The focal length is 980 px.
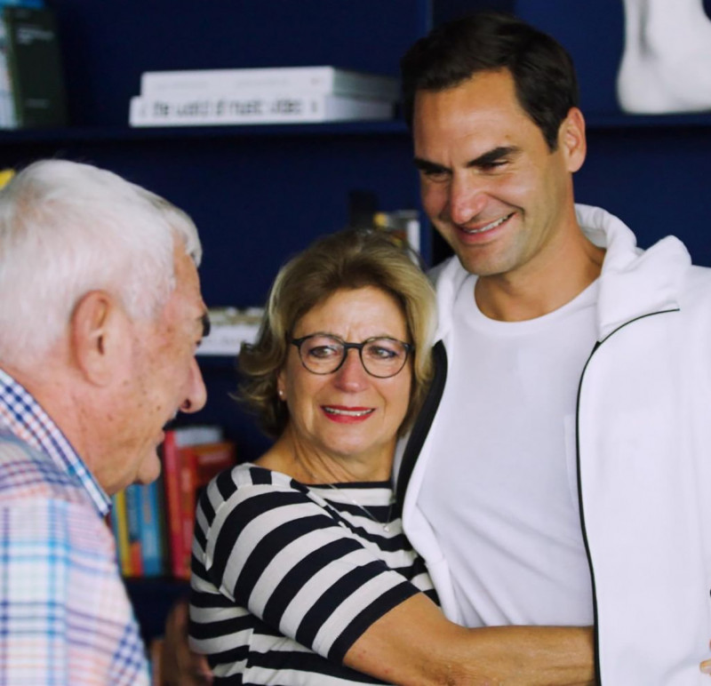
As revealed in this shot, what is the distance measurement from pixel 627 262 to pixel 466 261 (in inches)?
12.5

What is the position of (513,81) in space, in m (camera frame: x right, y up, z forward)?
(0.31, 0.51, 1.91)

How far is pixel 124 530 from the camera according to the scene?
2861 millimetres

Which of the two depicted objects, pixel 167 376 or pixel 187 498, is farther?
pixel 187 498

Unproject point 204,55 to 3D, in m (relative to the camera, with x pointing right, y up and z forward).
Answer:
(-0.47, 0.90, 3.08)

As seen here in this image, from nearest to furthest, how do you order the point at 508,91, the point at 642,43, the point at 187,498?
the point at 508,91
the point at 642,43
the point at 187,498

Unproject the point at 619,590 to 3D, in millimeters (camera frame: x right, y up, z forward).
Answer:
(452, -425, 1689)

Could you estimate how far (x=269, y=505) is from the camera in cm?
178

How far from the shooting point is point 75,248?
111cm

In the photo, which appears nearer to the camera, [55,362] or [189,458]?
[55,362]

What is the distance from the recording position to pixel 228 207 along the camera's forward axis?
3.10 meters

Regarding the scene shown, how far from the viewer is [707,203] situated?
2.65m

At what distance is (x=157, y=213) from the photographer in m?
1.23

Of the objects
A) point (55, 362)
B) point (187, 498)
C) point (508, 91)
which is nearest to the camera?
point (55, 362)

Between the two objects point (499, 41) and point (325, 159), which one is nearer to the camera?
point (499, 41)

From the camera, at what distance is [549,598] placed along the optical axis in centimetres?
182

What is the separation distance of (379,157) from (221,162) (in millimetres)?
512

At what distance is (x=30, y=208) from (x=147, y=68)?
214 centimetres

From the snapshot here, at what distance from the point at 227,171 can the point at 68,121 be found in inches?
21.6

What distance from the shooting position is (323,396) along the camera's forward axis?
6.34 feet

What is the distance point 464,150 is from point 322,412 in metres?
0.58

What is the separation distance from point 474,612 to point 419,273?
68cm

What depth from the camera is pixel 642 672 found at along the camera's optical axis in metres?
1.68
